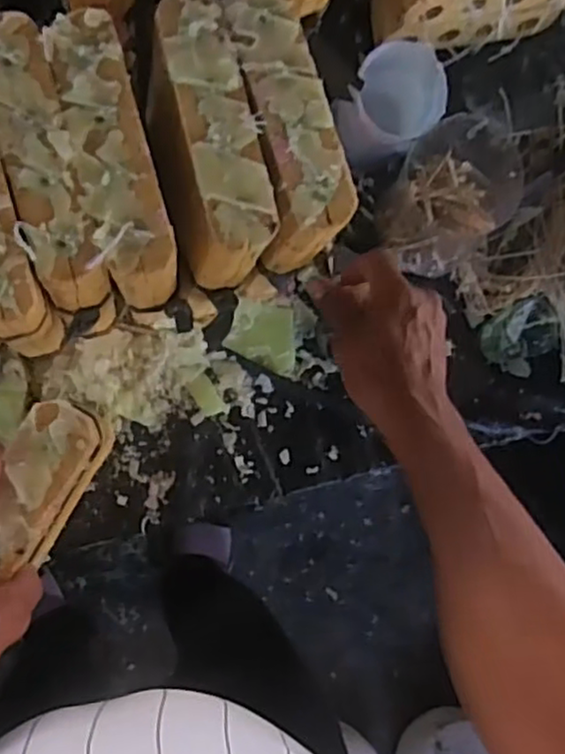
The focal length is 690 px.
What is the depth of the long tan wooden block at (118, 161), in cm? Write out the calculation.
Edge pixels: (71, 12), (154, 309)
Real span: about 21.1 cm
Span in pixels = sqrt((154 - 71)^2 + (309 - 12)^2) = 308 px
Depth = focal length * real span / span in pixels = 690 * 21.1 / 308 = 47.3 cm
